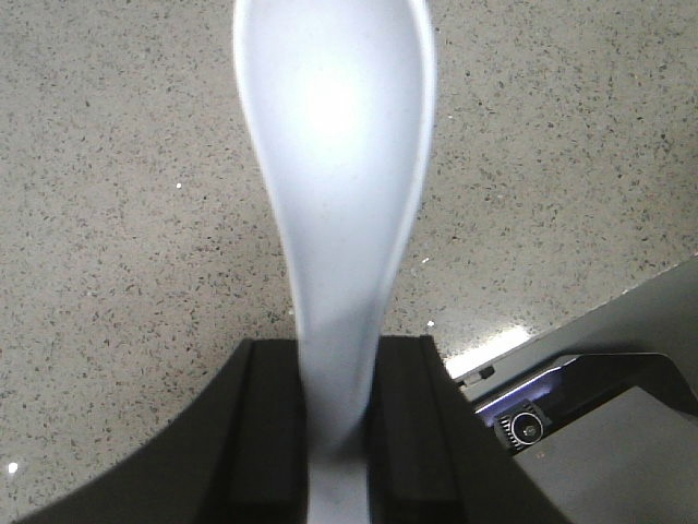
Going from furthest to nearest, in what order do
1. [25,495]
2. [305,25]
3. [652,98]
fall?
1. [652,98]
2. [25,495]
3. [305,25]

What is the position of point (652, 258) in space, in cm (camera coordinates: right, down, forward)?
(16.8, 1.0, 28.7)

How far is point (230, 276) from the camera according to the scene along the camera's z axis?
29.8 centimetres

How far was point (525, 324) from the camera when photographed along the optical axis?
284 millimetres

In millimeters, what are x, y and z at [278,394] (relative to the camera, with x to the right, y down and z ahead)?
(-9, 26, 89)

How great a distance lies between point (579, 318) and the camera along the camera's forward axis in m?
0.284

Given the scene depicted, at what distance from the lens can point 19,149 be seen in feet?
1.053

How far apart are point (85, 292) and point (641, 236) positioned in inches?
11.96

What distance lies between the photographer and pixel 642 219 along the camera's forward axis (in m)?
0.292

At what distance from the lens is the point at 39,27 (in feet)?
1.106

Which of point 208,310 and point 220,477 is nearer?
point 220,477

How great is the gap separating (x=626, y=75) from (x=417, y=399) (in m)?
0.294

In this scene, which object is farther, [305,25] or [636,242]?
[636,242]

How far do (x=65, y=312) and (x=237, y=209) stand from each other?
0.109 m

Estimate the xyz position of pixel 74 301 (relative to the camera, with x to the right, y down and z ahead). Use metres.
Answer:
(-0.144, 0.035, 0.300)

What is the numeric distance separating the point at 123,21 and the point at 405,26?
0.291m

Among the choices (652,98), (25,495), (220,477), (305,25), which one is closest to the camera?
(220,477)

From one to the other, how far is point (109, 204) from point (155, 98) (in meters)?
0.068

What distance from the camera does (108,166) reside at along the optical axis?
31.5cm

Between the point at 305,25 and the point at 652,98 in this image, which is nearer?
the point at 305,25

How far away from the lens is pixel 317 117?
0.102 meters

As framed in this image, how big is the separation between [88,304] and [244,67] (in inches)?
9.40

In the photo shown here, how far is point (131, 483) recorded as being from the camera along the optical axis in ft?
0.210
